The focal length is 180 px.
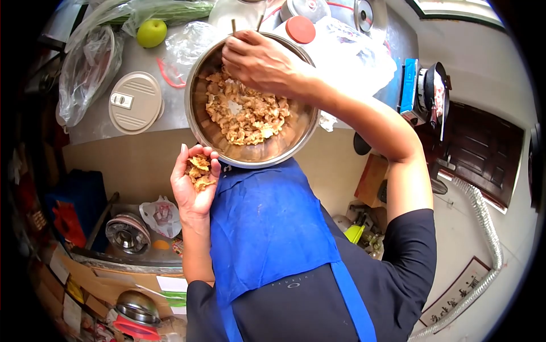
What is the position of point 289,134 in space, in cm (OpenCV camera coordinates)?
(4.7, -10.5, 54.4)

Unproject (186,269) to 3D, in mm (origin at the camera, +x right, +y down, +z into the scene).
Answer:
(-218, 253, 342)

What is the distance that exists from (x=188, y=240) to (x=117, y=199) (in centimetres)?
127.5

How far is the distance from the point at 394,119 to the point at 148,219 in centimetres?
124.6

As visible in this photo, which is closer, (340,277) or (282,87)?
(340,277)

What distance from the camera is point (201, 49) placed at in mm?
335

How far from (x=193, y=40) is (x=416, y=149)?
1.830ft

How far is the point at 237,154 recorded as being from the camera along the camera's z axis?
0.497 metres

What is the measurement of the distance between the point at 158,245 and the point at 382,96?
179.2cm

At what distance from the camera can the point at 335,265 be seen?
214 mm

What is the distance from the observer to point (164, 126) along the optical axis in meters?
0.428

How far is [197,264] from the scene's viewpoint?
335mm

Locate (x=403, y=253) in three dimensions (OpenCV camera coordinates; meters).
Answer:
(0.197, 0.131, 0.191)

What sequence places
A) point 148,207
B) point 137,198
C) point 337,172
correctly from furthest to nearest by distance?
point 337,172 → point 137,198 → point 148,207

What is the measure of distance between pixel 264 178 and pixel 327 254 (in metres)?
0.225

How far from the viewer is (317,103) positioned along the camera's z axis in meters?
0.257

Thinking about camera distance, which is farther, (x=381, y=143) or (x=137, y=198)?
(x=137, y=198)

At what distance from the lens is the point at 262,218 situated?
29.1 centimetres

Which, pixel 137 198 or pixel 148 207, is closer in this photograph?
pixel 148 207

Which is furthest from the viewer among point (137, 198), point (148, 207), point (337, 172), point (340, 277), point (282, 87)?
point (337, 172)

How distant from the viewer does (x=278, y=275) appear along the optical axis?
216mm

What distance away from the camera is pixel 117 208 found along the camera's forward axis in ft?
3.209

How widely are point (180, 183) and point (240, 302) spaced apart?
222 millimetres
